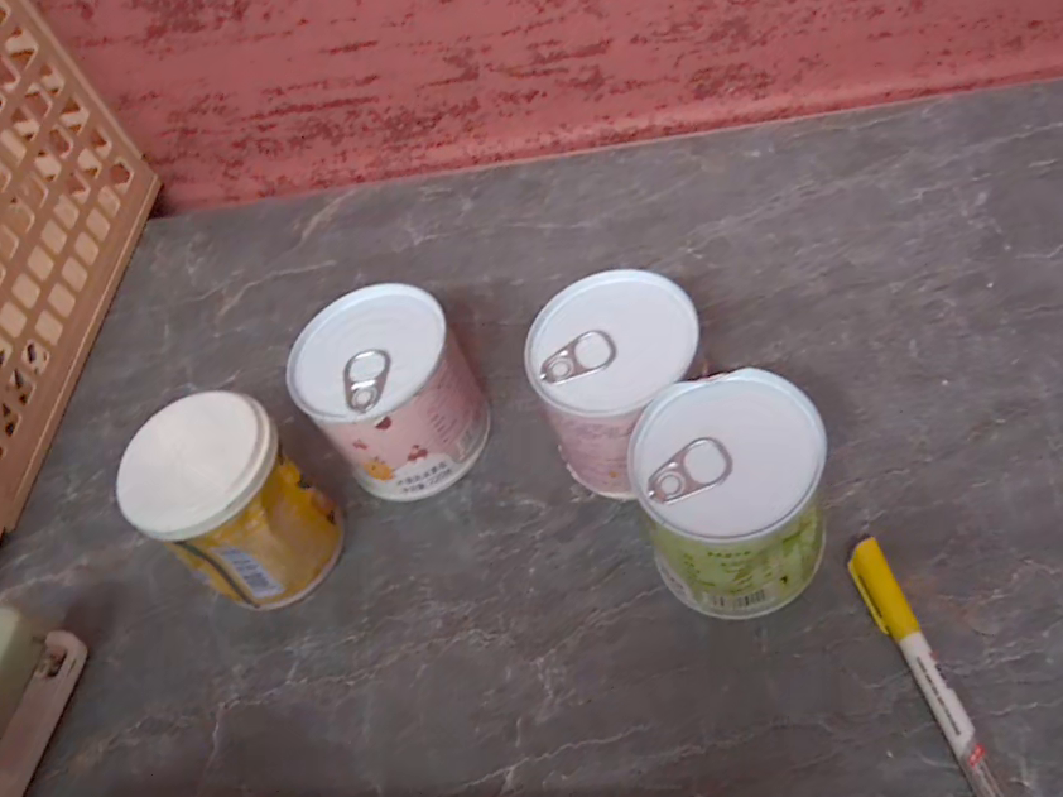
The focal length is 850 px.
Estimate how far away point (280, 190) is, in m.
0.598
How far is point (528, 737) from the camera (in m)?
0.346
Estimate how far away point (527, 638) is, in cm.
36.9
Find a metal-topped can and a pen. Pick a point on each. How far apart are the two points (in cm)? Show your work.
Metal-topped can: at (731, 443), depth ≈ 32.6 cm
Pen: at (866, 563), depth ≈ 34.8 cm
Gap in the image plane ≈ 7.2 cm
Depth gap = 34.8 − 32.6 = 2.2 cm
Total distance = √(gap in the image plane² + depth gap²) = √(7.2² + 2.2²) = 7.5 cm
